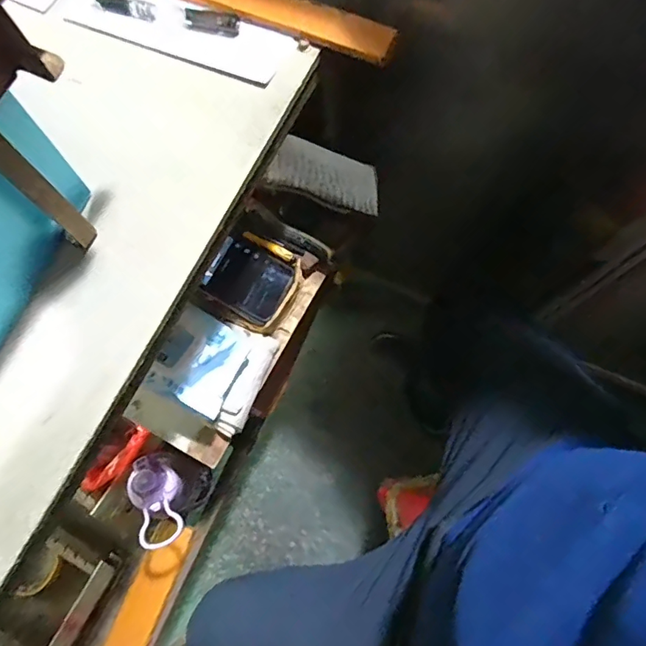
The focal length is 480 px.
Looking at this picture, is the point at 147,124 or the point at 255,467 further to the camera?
the point at 255,467

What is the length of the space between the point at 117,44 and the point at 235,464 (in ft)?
2.034

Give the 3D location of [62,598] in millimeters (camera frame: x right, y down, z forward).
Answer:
(-417, 440, 766)

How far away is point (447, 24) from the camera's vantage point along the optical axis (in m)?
0.584

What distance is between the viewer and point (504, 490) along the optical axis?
447 millimetres

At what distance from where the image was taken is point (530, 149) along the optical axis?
0.631m

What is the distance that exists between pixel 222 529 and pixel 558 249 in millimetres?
888

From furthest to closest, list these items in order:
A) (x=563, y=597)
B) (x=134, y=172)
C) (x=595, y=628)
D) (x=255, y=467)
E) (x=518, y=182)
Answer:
1. (x=255, y=467)
2. (x=518, y=182)
3. (x=134, y=172)
4. (x=563, y=597)
5. (x=595, y=628)

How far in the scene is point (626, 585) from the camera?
0.803ft

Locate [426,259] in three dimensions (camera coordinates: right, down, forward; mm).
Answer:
(180, -110, 837)

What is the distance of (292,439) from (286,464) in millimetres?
58

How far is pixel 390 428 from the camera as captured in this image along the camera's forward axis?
1155mm

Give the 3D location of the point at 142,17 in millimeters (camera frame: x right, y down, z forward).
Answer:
(-162, -274, 429)

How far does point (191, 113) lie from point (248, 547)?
931 mm

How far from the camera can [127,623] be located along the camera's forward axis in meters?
0.788

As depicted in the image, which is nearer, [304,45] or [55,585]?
[304,45]

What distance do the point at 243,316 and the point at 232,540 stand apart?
2.283ft

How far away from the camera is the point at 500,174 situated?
2.251ft

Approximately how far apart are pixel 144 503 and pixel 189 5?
56.1 centimetres

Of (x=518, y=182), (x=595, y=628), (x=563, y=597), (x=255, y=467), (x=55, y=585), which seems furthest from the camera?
(x=255, y=467)

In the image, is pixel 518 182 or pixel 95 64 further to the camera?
pixel 518 182

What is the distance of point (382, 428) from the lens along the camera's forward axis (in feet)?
3.794

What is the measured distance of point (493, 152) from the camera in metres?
0.671
